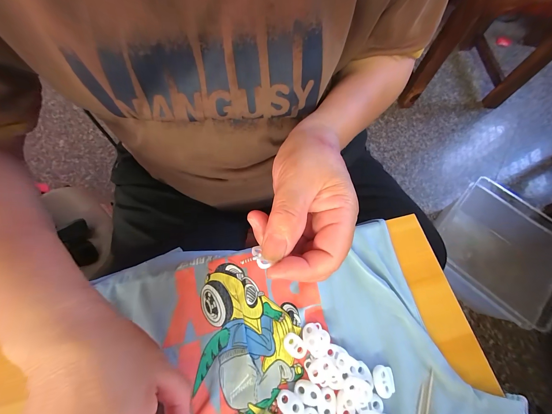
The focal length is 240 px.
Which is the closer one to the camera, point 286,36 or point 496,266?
point 286,36

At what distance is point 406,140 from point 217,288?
1.017 m

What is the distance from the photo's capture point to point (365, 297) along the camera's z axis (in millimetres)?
224

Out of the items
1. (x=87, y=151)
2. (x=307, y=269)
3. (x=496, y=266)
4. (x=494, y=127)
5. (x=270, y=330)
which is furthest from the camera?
(x=494, y=127)

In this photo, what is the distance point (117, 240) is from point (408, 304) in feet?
1.068

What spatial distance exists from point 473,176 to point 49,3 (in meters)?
1.192

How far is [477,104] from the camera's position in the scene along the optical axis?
1112 mm

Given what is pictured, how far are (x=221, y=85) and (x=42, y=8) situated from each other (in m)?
0.117

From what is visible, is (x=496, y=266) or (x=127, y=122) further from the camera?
(x=496, y=266)

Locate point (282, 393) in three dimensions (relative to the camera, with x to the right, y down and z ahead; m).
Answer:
(0.005, 0.154, 0.194)

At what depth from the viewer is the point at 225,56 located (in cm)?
19.1

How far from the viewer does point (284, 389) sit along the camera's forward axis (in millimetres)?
197

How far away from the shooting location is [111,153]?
3.016 feet

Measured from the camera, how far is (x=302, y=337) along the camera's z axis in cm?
20.8

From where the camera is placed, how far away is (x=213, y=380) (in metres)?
0.199

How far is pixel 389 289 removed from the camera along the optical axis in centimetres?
22.4

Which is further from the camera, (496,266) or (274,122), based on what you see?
(496,266)

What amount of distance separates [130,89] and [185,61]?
0.168 ft

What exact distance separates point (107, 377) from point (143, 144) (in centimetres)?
21.6

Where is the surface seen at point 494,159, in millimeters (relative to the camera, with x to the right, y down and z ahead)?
(895, -196, 970)

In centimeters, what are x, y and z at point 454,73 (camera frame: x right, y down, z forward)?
(88.0, -65.8, 116.5)

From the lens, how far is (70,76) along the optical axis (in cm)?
18.7

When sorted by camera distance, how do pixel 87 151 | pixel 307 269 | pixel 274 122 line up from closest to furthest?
pixel 307 269, pixel 274 122, pixel 87 151
